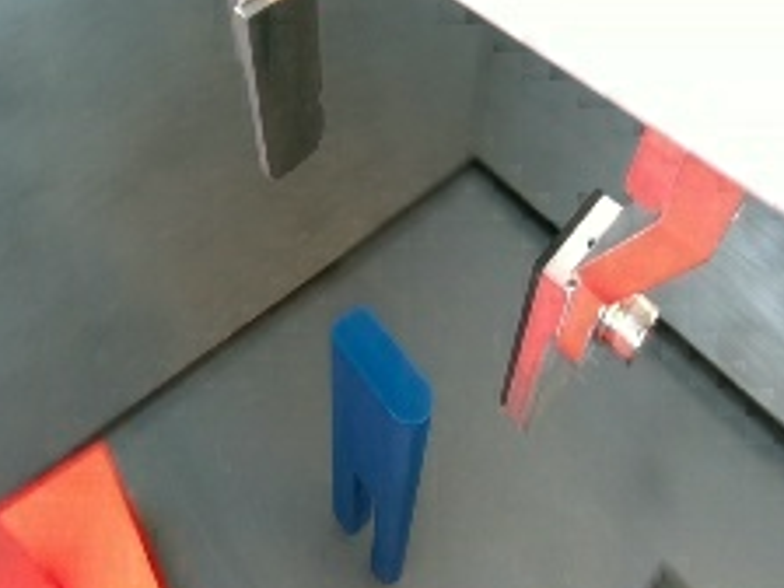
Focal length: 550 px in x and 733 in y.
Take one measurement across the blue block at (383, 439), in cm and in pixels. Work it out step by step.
Actual size ~ 9.6 cm
Edges: (383, 330), (383, 579)
Apparent size = 579 - 330 = 249 px
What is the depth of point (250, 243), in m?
0.296
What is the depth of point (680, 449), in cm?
28.4
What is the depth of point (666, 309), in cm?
31.2
